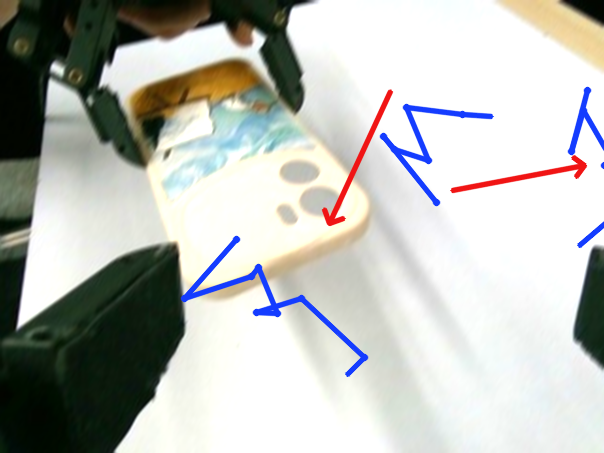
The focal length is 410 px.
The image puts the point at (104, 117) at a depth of 20 cm.
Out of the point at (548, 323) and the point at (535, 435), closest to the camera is the point at (535, 435).
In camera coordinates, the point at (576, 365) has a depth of 20 cm.
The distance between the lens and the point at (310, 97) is 38 cm.
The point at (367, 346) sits 23 cm from the camera.
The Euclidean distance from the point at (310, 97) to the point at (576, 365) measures 30 cm.
